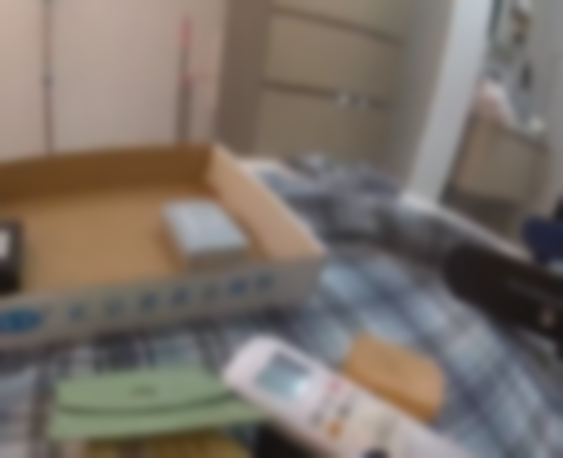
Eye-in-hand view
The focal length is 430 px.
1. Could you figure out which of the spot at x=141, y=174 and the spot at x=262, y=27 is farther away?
The spot at x=262, y=27.
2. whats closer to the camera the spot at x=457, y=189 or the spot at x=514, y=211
The spot at x=457, y=189.
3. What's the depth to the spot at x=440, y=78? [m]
Approx. 1.59 m.
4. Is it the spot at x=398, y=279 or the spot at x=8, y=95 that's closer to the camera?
The spot at x=398, y=279.
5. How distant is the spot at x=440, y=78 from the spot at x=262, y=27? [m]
Approx. 0.78 m.
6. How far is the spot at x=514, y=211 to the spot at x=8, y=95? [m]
Approx. 2.71 m.
